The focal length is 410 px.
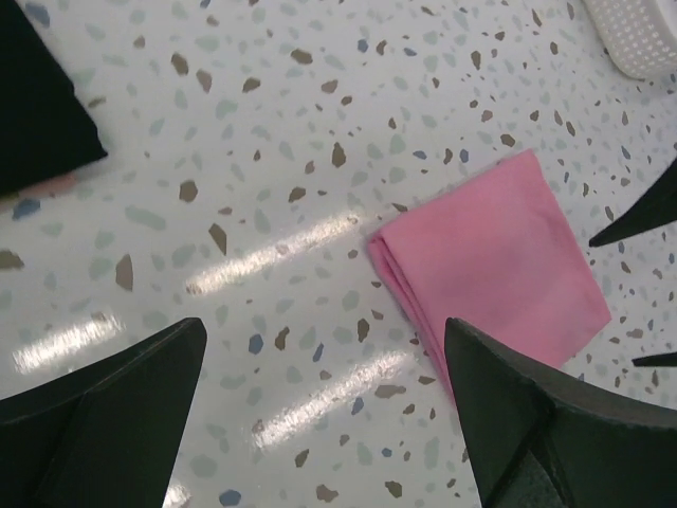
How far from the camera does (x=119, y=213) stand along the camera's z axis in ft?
1.022

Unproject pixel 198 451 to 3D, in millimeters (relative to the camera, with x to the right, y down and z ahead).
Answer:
(-109, 144, 304)

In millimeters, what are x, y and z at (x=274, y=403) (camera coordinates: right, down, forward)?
(-57, 118, 330)

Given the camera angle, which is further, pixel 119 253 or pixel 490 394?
pixel 119 253

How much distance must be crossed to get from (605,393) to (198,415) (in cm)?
29.3

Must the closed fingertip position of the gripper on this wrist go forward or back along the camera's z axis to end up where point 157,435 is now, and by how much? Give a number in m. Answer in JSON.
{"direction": "back", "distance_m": 0.039}

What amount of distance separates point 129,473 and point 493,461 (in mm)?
87

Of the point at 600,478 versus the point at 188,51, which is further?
the point at 188,51

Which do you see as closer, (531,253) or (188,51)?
(188,51)

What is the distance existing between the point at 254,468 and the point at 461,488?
0.196 meters

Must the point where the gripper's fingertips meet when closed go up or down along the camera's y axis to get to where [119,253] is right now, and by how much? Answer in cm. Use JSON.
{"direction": "up", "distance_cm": 2.7}

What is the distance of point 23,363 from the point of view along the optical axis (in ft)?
0.900

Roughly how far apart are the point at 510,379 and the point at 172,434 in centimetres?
9.5

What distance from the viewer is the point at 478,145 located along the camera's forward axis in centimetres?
45.9

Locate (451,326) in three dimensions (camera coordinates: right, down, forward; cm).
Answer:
(3.6, 2.4, 14.1)

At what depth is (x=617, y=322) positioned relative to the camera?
0.495 metres

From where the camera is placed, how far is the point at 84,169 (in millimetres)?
307

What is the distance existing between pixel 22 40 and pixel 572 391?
1.222 feet

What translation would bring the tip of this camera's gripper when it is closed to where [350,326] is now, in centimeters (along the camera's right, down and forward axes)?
(1.3, 3.7, 21.7)

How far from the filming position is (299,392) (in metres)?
0.339

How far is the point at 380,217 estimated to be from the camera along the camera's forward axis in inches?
15.57

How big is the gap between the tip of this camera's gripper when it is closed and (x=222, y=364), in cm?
20.2

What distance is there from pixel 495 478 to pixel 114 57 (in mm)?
386

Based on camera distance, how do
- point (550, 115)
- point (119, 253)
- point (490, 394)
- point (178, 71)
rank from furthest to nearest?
point (550, 115) → point (178, 71) → point (119, 253) → point (490, 394)

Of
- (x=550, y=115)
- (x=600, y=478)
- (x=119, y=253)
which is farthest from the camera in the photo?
(x=550, y=115)

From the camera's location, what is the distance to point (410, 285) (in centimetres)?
36.4

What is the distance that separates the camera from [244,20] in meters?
0.378
